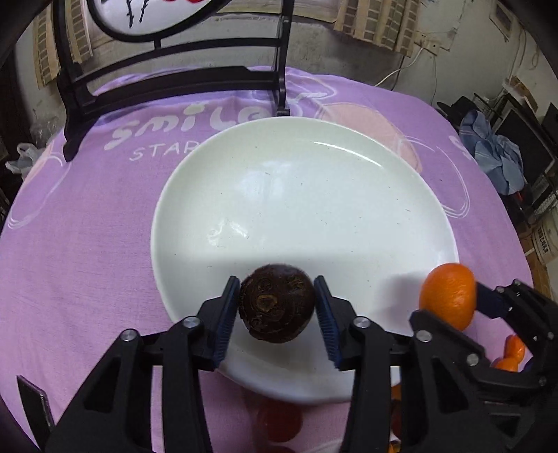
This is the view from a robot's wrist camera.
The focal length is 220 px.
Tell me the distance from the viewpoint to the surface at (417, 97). ~0.798 m
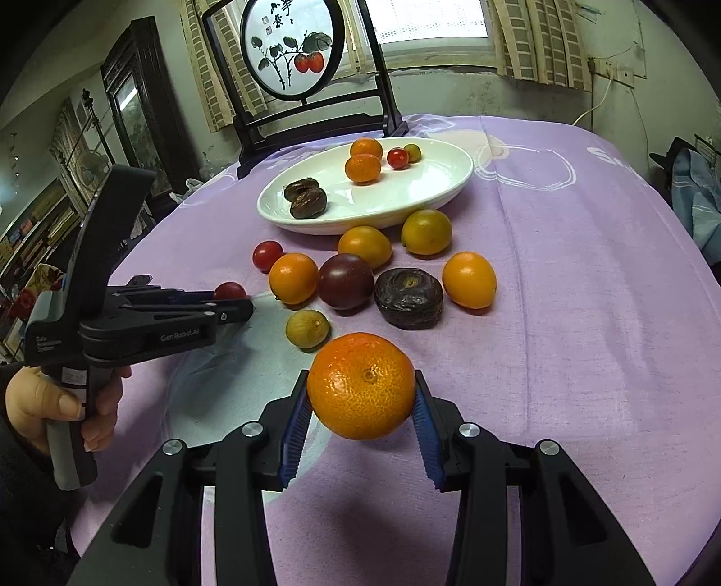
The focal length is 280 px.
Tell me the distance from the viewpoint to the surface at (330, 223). ~0.220 m
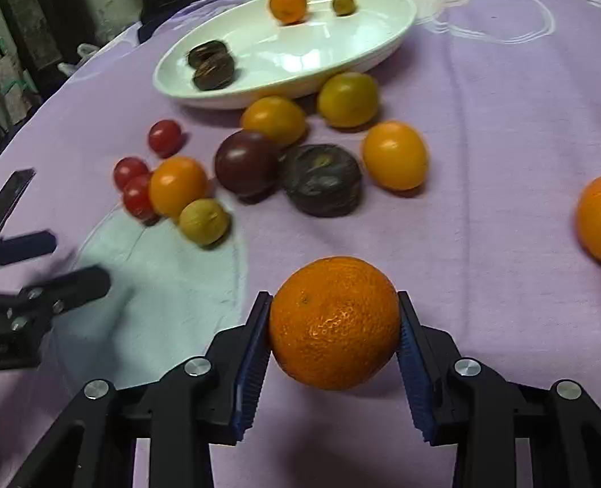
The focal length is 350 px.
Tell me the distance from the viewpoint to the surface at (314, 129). ~0.229 m
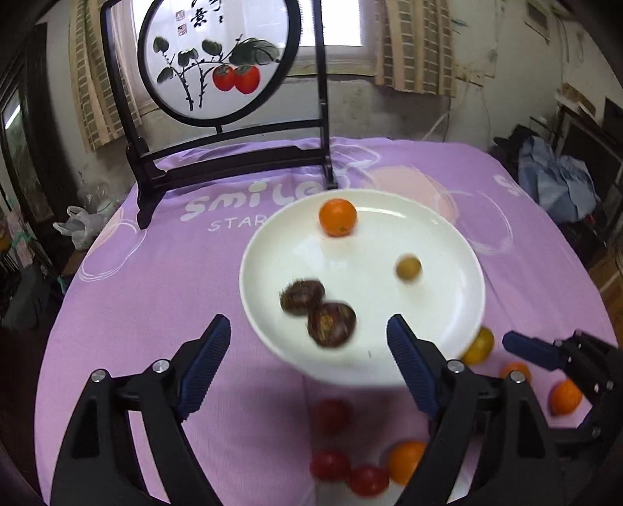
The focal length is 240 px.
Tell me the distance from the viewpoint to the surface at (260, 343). ~0.213 m
